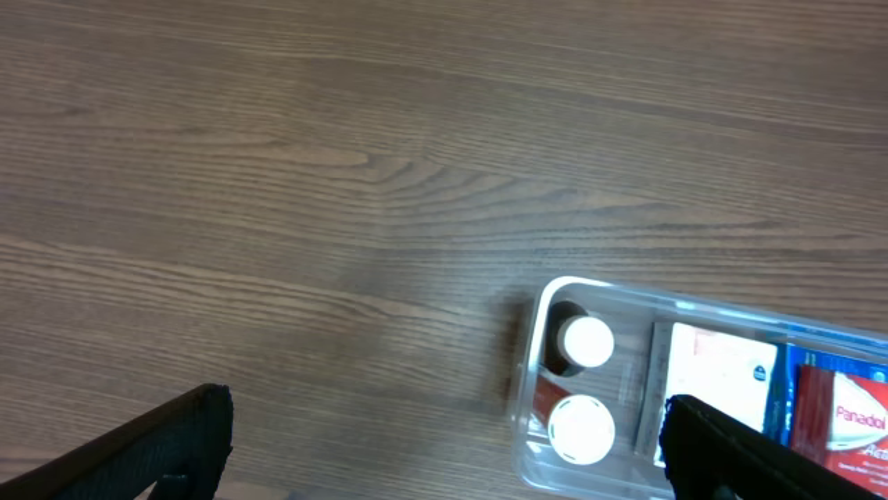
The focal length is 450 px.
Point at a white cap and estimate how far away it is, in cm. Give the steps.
Position in the image: (580, 421)
Edge pixels: (581, 395), (581, 464)
Size in the image = 464 - 395 = 69 px
Physical size ≈ 3.5 cm
Distance from the camera = focal length · physical size / size in the image = 450 · 3.5 / 69 = 22.8 cm
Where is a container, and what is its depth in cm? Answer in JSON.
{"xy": [625, 477], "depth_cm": 34.4}
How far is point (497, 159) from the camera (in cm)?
40.2
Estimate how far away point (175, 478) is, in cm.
8.0
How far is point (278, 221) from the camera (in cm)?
38.6
